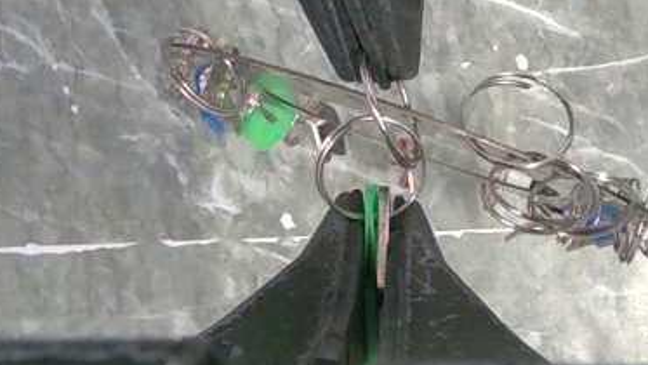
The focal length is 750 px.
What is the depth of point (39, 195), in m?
0.37
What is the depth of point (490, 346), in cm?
7.9
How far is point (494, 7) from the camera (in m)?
0.39
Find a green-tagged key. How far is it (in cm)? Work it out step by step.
Location: (268, 122)
Endpoints: (260, 148), (280, 78)
Span in the image = √((280 - 260)² + (148 - 78)²) = 73 px
Real span ≈ 3.7 cm
Distance from the camera = focal length × real span / span in the image = 750 × 3.7 / 73 = 38.0 cm
